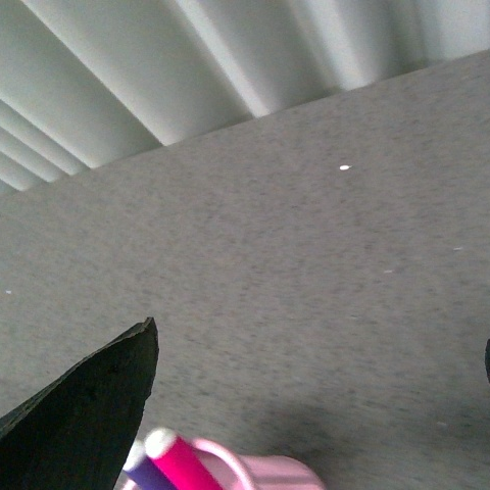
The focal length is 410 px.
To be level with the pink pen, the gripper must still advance 0.037 metres.
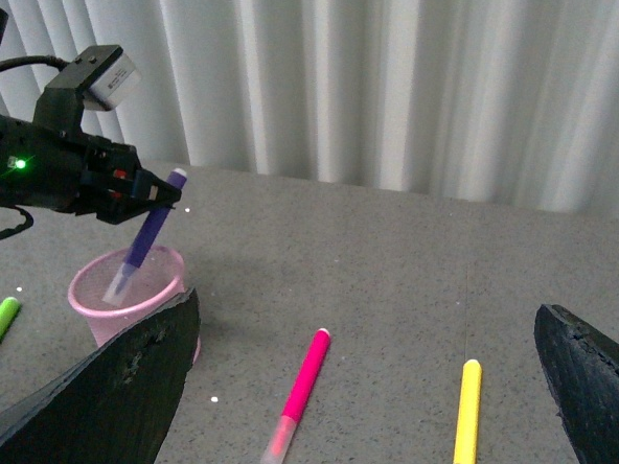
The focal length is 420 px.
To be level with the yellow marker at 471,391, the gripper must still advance 0.152 metres.
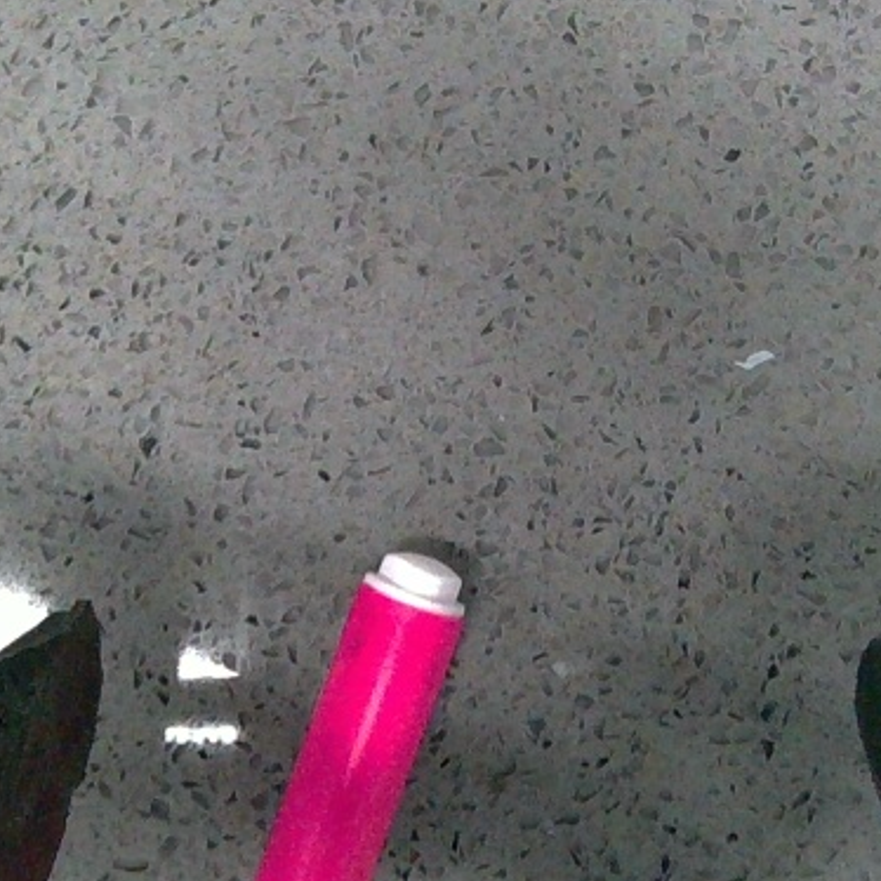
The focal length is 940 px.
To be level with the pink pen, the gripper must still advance 0.007 metres.
